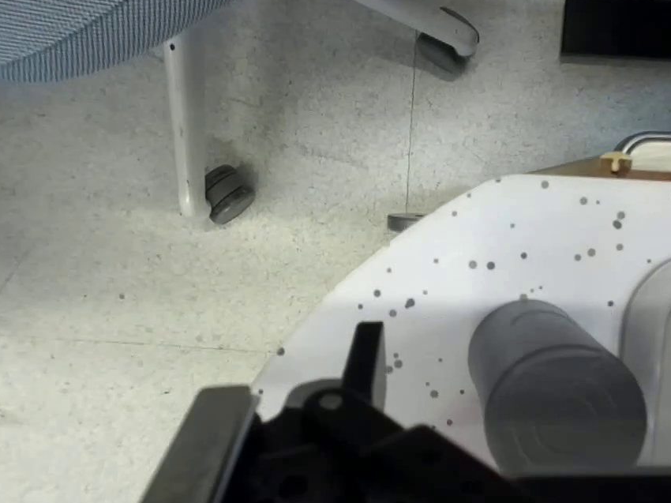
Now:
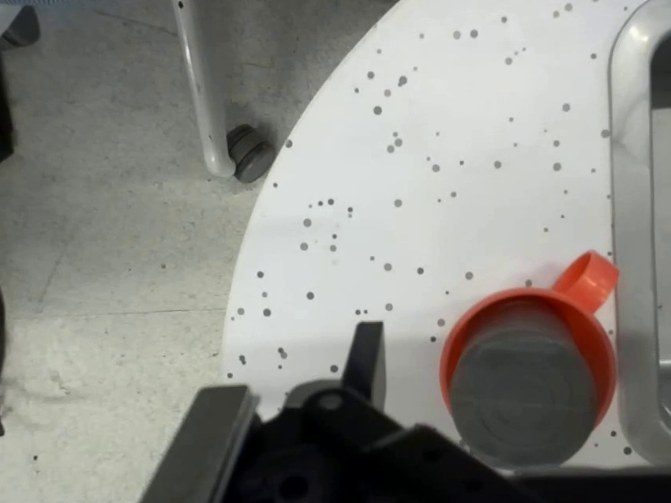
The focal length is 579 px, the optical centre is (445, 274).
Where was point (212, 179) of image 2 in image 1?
[185, 217]
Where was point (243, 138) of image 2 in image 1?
[222, 181]
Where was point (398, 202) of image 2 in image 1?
hidden
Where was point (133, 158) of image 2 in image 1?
[103, 181]
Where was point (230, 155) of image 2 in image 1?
[206, 198]
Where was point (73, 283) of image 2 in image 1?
[22, 302]
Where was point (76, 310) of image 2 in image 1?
[22, 331]
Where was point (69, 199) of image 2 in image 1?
[28, 215]
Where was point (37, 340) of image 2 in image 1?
out of view
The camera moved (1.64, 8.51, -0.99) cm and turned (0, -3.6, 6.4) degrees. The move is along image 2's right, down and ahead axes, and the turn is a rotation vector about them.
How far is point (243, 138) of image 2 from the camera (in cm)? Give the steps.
Match in image 1: (222, 181)
Lens distortion: small
With the camera's turn undone = (222, 181) rotated by (0, 3.6, -6.4) degrees = (254, 206)
Disparity in y = 206 − 138 = 68 px
Pixels from centre = 206 − 274 = -68 px
Depth = (focal length × move down − pixels from centre × move ahead) ÷ disparity = (579 × 8.51 − (-68) × (-0.99)) ÷ 68 = (4927.29 − 67.32) ÷ 68 = 4859.97 ÷ 68 = 71.5 cm
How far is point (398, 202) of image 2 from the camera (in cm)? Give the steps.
Match in image 1: hidden, so can't triangulate
Depth by eye ≈ 22.6 cm
